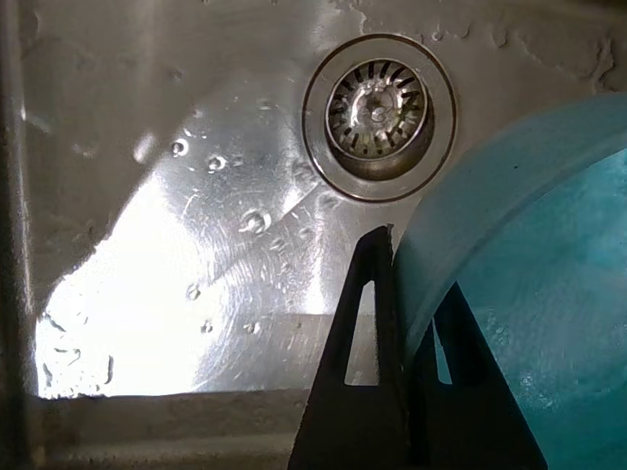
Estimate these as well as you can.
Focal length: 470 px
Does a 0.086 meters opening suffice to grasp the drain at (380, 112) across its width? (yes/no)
No.
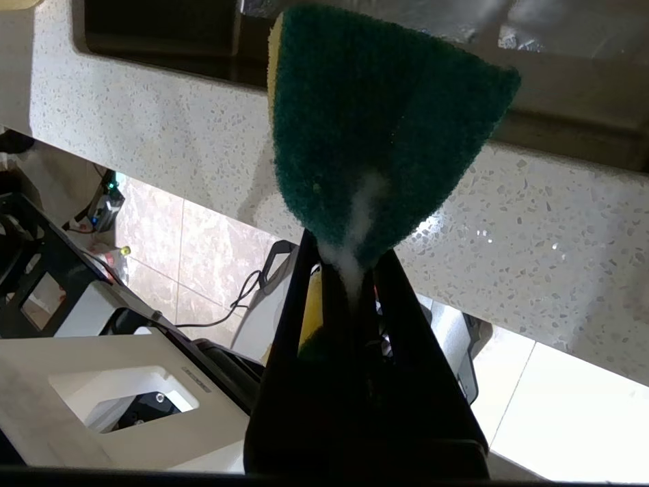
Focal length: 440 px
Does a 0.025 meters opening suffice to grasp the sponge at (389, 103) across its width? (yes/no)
No.
